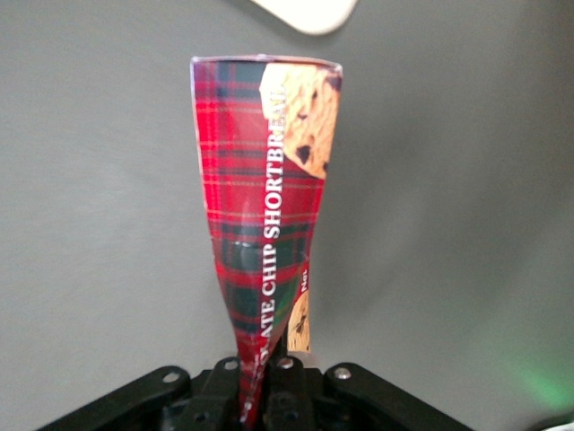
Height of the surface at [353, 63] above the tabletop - 0 mm
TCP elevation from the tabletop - 157 mm
